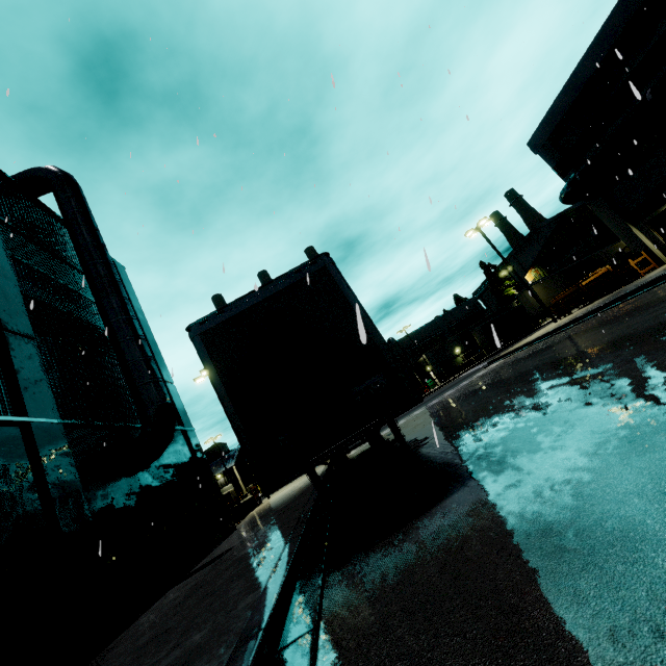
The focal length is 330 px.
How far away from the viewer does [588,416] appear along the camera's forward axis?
4242mm

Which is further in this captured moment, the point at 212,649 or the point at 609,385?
the point at 609,385

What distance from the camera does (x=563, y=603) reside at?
1839 mm

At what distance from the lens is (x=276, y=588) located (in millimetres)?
3857

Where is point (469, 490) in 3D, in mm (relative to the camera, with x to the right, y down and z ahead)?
(1716, 1977, 4176)

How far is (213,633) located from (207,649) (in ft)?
1.29

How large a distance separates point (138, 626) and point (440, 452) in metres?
6.93

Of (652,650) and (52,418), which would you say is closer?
(652,650)

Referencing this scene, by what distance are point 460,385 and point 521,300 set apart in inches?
572

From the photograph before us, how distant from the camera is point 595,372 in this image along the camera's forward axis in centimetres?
613

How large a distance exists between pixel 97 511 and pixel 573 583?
10.1m

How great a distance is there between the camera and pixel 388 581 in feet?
10.5

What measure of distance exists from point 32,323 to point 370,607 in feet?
37.9

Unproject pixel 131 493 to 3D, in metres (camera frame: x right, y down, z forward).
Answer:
(-5.92, 4.73, 9.80)

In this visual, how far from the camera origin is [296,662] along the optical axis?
264cm

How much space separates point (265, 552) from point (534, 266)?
5589 cm

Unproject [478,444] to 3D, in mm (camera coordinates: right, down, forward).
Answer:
(2626, 2023, 6023)

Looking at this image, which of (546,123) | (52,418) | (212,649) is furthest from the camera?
(546,123)

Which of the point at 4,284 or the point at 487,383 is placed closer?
the point at 4,284

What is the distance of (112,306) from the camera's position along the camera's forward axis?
37.1 feet

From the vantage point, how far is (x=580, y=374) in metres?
6.68

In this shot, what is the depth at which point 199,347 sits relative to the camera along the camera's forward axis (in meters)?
5.24

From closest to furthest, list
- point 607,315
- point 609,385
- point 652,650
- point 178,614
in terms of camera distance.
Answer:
1. point 652,650
2. point 609,385
3. point 178,614
4. point 607,315
